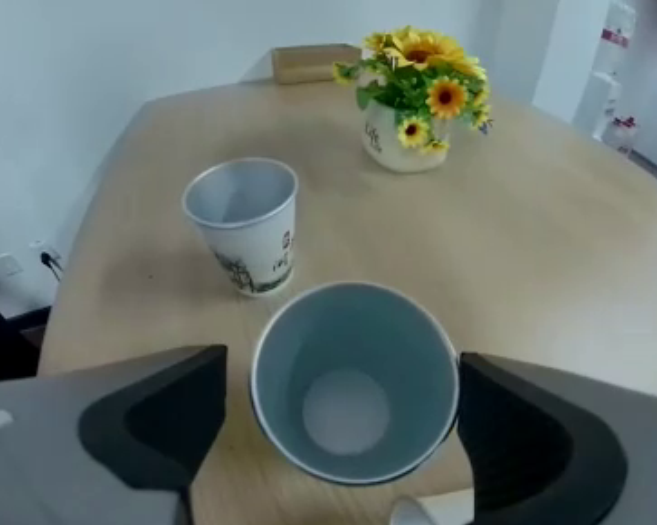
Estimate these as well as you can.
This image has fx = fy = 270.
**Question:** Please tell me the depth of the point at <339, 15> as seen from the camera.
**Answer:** 0.585 meters

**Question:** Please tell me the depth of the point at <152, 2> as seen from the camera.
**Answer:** 0.406 meters

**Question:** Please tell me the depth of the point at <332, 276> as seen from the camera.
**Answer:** 0.231 meters

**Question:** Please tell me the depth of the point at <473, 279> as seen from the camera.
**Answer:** 0.225 meters

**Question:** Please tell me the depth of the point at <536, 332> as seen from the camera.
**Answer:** 0.190 meters

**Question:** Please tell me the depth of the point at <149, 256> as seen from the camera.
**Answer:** 0.242 meters

